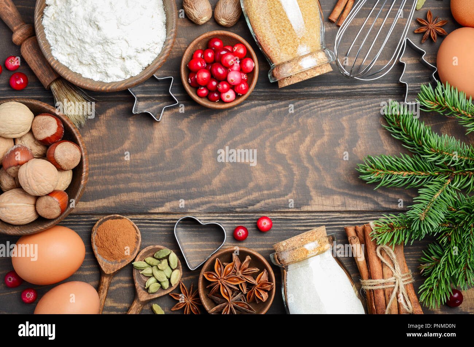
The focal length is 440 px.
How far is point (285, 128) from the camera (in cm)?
39.1
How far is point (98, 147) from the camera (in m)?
0.387
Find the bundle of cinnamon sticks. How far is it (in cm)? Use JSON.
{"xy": [379, 272], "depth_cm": 36.6}
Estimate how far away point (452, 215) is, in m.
0.354
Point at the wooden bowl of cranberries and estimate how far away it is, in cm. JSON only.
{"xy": [219, 69], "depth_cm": 36.5}
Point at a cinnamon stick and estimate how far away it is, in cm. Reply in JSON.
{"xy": [375, 269], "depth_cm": 36.7}
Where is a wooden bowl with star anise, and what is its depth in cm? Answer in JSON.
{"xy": [236, 283], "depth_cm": 36.4}
